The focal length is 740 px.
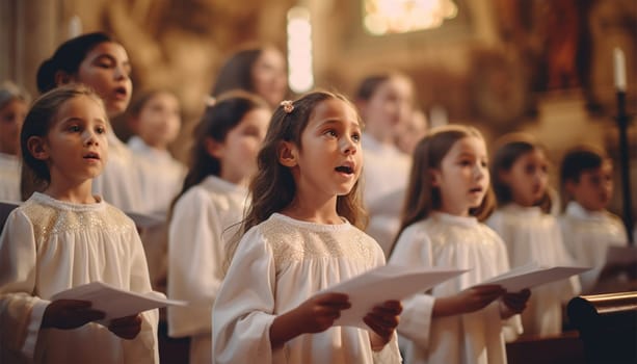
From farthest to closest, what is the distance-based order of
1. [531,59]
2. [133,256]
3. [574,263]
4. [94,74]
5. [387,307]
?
[531,59] → [574,263] → [94,74] → [133,256] → [387,307]

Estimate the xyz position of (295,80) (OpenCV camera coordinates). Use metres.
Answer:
(-0.35, -1.56, 11.30)

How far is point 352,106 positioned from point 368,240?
50 cm

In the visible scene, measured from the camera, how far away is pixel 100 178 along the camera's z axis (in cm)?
367

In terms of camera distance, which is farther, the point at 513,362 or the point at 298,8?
the point at 298,8

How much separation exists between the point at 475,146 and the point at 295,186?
3.68 ft

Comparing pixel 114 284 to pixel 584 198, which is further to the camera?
pixel 584 198

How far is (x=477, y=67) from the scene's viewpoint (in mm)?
10672

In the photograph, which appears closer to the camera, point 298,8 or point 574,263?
point 574,263

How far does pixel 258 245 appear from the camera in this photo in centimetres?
248

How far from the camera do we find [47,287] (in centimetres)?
251

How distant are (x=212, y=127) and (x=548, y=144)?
272 inches

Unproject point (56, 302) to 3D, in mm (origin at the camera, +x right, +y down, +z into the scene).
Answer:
(-839, 385, 2357)

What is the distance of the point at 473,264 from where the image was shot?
344 cm

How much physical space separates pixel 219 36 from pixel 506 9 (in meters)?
4.16

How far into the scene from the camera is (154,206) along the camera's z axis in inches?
203

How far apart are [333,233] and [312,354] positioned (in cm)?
42

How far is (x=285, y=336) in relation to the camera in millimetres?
2311

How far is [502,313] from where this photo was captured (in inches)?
127

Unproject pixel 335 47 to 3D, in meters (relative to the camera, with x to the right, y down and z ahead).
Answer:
(0.26, -2.12, 11.58)

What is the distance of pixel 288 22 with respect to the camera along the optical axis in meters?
11.4

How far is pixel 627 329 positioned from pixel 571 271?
0.32 meters

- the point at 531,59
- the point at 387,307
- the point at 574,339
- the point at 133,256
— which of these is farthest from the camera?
the point at 531,59
